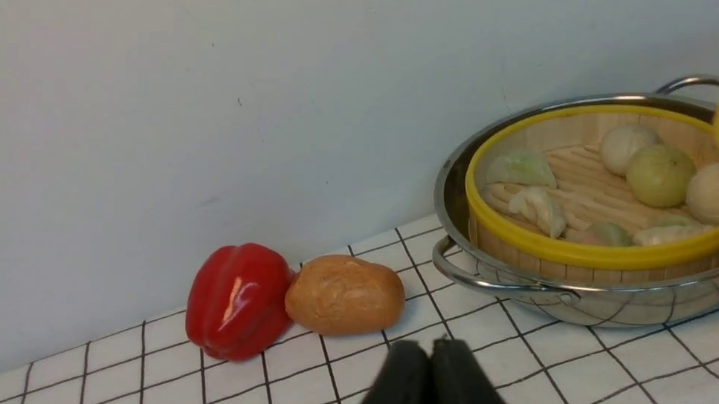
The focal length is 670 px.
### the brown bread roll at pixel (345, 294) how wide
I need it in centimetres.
8.8 centimetres.

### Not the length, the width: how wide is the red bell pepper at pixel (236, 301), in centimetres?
7.6 centimetres.

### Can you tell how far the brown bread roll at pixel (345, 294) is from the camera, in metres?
0.501 metres.

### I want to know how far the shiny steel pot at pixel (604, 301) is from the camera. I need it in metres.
0.449 metres.

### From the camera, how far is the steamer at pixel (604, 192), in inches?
22.2 inches.

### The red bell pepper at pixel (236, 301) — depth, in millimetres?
510 millimetres.

